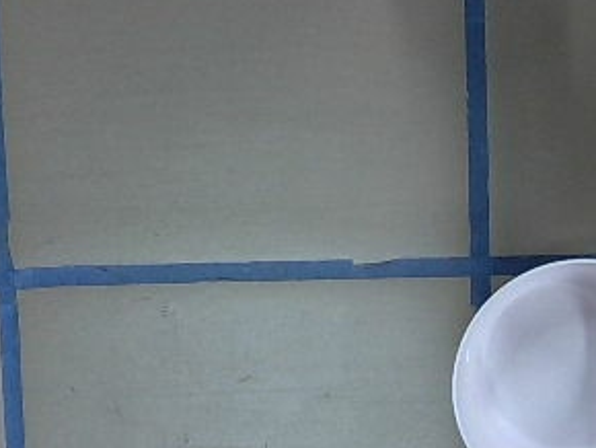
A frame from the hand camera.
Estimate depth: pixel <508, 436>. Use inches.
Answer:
Maybe 18.3 inches.
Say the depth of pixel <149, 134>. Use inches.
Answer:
The depth is 19.2 inches.
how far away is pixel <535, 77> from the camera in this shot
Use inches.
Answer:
About 17.9 inches from the camera.
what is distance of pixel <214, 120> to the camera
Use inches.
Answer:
Depth: 18.9 inches.
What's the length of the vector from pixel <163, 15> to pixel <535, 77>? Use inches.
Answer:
Approximately 7.3 inches.
